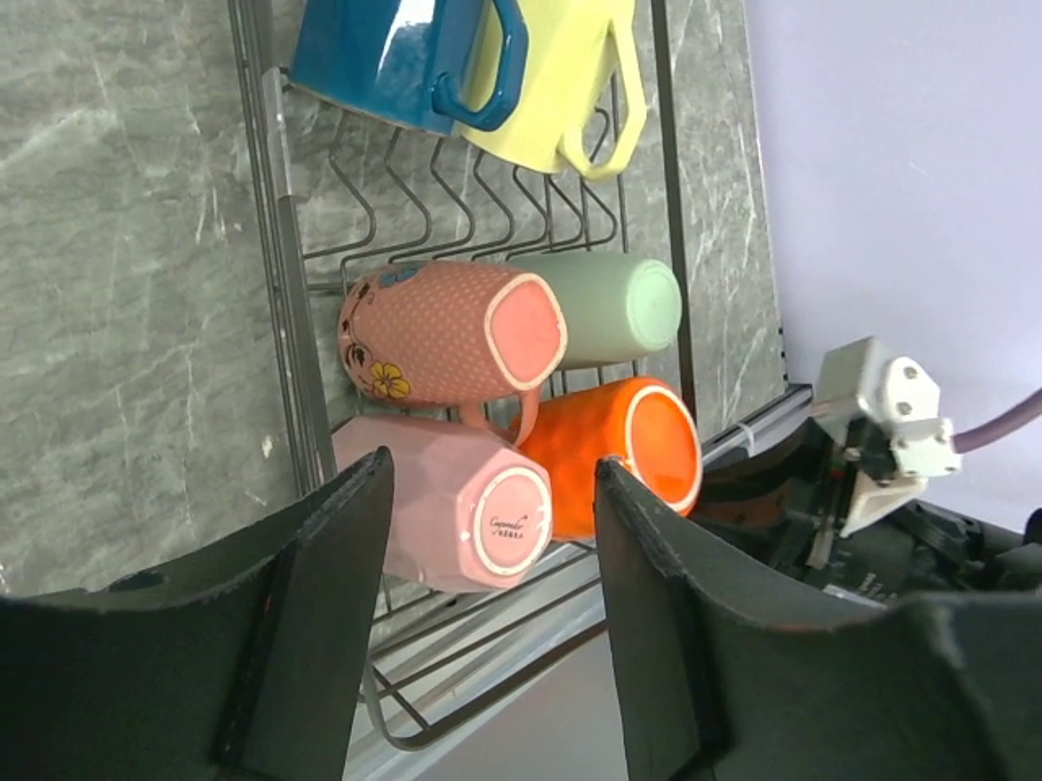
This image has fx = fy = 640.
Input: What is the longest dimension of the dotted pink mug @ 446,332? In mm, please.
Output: 113 millimeters
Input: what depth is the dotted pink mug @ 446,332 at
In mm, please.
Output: 285 millimeters
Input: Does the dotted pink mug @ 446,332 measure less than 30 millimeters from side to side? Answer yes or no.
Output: no
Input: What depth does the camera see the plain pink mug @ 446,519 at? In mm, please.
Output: 262 millimeters
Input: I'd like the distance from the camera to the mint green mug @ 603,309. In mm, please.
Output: 346 millimeters
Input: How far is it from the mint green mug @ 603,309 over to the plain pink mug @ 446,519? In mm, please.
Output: 149 millimeters
